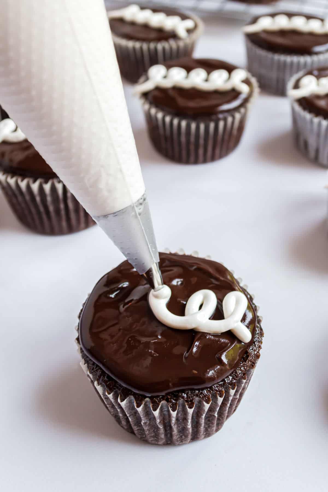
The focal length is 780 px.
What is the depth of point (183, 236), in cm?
40.1
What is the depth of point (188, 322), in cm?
28.6
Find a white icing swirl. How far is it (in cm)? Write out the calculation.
Pixel: (193, 79)
Edges: (135, 85), (244, 79)
Span in the image = sqrt((244 - 135)**2 + (85 - 79)**2) = 109 px
Actual span ~ 6.2 cm
Depth = focal length * actual span / span in the image = 780 * 6.2 / 109 = 44.4 cm
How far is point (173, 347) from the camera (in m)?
0.286
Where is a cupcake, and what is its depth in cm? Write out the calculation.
Pixel: (166, 356)
Edges: (117, 268), (213, 433)
Span in the image = sqrt((213 - 117)**2 + (433 - 268)**2) = 191 px
Actual span ~ 7.1 cm
Depth = focal length * actual span / span in the image = 780 * 7.1 / 191 = 29.0 cm
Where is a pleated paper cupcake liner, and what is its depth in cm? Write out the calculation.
Pixel: (168, 415)
Edges: (105, 406), (239, 403)
Span in the image = sqrt((239 - 105)**2 + (406 - 403)**2) = 134 px
Actual span ~ 5.1 cm
Depth = focal length * actual span / span in the image = 780 * 5.1 / 134 = 29.7 cm
